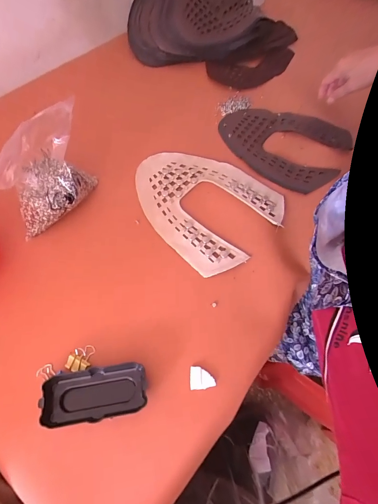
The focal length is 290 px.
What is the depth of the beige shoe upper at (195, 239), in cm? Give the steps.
Edges: (142, 161), (247, 260)
Physical size ≈ 23.6 cm
Apparent size = sqrt((247 - 142)^2 + (260 - 161)^2) = 144 px
Distance from the camera = focal length * physical size / apparent size = 290 * 23.6 / 144 = 47.5 cm
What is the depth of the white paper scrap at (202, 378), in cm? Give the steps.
Edges: (189, 382), (216, 382)
Physical size ≈ 3.1 cm
Apparent size = 216 - 189 = 27 px
Distance from the camera = focal length * physical size / apparent size = 290 * 3.1 / 27 = 33.3 cm
